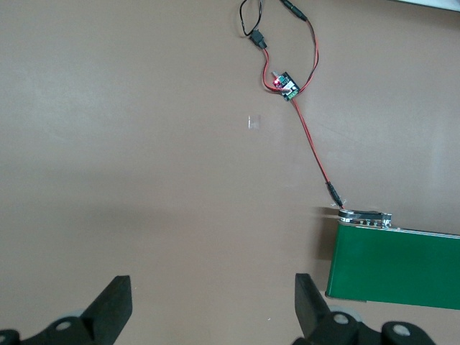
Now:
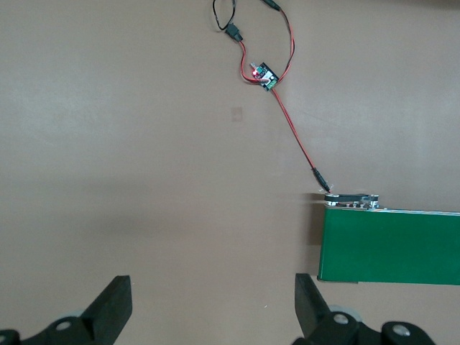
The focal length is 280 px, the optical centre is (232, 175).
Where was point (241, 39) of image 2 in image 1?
[265, 47]
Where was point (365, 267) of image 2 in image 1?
[375, 286]
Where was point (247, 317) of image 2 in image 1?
[249, 329]
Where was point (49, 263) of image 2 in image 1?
[50, 261]
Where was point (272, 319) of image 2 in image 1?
[274, 332]
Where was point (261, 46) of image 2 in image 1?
[284, 55]
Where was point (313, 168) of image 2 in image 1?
[327, 182]
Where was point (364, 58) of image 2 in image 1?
[387, 75]
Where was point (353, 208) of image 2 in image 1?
[366, 225]
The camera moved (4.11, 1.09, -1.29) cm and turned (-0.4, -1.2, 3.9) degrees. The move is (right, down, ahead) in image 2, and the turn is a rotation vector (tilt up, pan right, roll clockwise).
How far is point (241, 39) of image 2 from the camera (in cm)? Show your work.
In image 1: (265, 47)
Lens distortion: small
Corrected for the turn = (265, 47) rotated by (0.4, 1.2, -3.9) degrees = (262, 42)
Disparity in x = 262 - 241 = 21 px
Pixels from centre = 262 - 232 = 30 px
Depth = (focal length * move right - pixels from centre * move ahead) / disparity = (280 * 4.11 - 30 * (-1.29)) / 21 = (1150.8 - (-38.7)) / 21 = 1189.5 / 21 = 56.6 cm
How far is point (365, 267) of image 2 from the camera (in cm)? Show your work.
In image 1: (375, 286)
Lens distortion: small
Corrected for the turn = (375, 286) rotated by (0.4, 1.2, -3.9) degrees = (389, 275)
Disparity in x = 389 - 365 = 24 px
Pixels from centre = 389 - 232 = 157 px
Depth = (focal length * move right - pixels from centre * move ahead) / disparity = (280 * 4.11 - 157 * (-1.29)) / 24 = (1150.8 - (-202.53)) / 24 = 1353.33 / 24 = 56.4 cm
